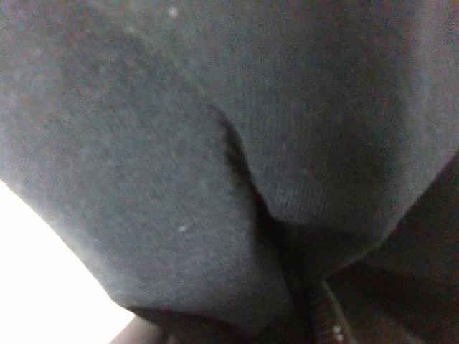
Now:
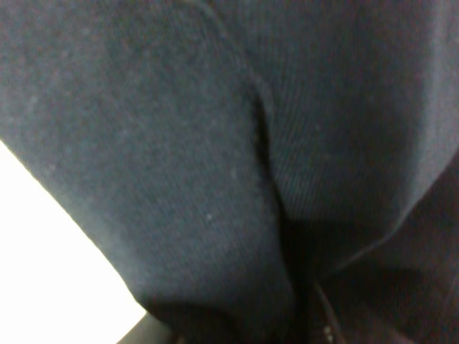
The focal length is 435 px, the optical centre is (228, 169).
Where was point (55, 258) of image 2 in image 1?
out of view
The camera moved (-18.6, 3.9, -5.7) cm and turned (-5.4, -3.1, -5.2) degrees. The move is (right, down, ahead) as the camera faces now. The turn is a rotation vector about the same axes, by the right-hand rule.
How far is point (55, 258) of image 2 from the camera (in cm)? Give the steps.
Match in image 1: out of view, so can't triangulate
Estimated depth: about 20.1 cm
